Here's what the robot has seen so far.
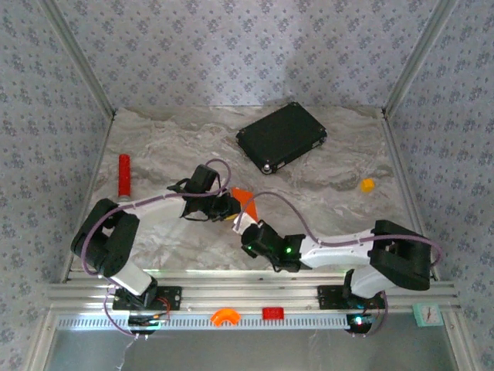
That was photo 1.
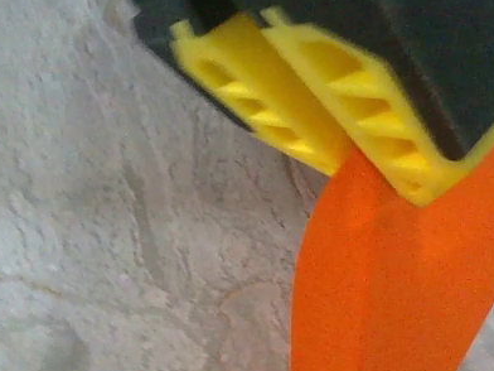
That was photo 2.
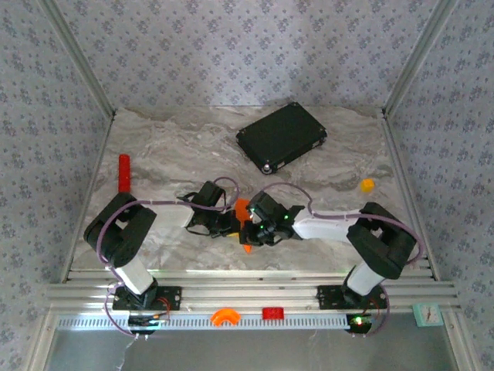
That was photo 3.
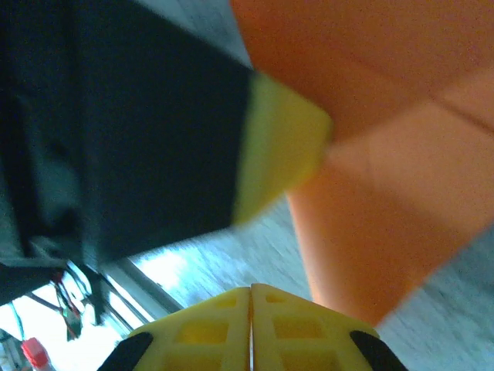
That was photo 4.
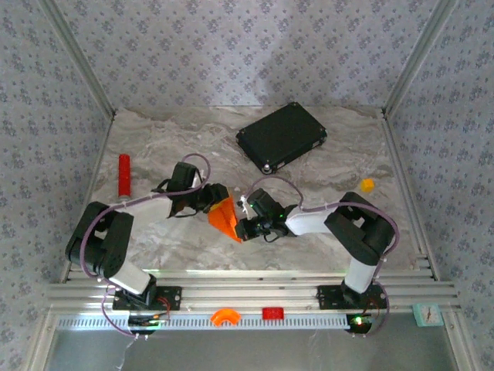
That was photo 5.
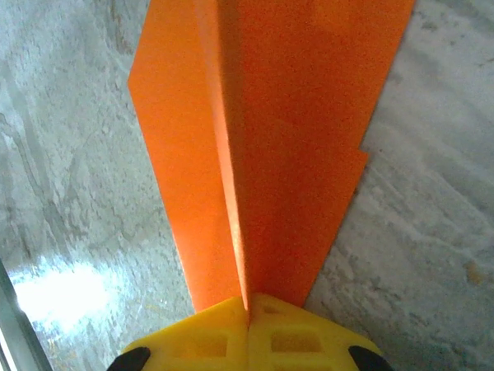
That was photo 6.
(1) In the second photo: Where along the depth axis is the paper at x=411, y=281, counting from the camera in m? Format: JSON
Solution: {"result_m": 0.134}
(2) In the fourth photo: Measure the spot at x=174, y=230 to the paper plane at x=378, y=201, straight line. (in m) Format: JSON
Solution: {"result_m": 0.058}
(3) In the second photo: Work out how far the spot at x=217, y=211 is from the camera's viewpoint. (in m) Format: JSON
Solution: {"result_m": 0.175}
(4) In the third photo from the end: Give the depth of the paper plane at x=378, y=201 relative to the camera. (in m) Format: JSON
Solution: {"result_m": 0.087}
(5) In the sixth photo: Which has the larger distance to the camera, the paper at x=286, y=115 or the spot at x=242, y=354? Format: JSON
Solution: {"result": "paper at x=286, y=115"}
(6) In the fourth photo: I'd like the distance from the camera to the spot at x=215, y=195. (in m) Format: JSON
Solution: {"result_m": 0.066}
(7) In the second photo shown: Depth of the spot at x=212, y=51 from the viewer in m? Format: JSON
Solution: {"result_m": 0.093}
